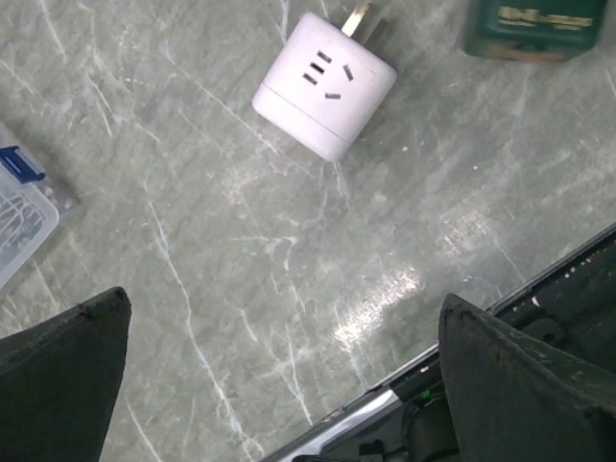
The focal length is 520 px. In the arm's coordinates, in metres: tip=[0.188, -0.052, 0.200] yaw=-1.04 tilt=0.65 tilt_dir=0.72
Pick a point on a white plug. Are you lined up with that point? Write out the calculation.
White plug: at (329, 81)
Spot straight below the gripper: (339, 191)
Gap right in the image ~ -0.002 m
Gap up in the image ~ 0.066 m
Image right, in the arm's axes = (cos(yaw), sin(yaw)) = (cos(-1.04), sin(-1.04)) = (0.506, -0.862)
Image up, in the arm's axes = (-sin(yaw), cos(yaw)) = (0.862, 0.506)
Move = gap right * image right + gap up * image up = -0.002 * (0.506, -0.862) + 0.066 * (0.862, 0.506) = (0.056, 0.035) m
Goal = tip + move = (0.188, -0.052) + (0.056, 0.035) = (0.244, -0.017) m
Length of the move = sqrt(0.056**2 + 0.035**2) = 0.066 m
Lined up (within 0.02 m)? 0.066 >= 0.02, so no
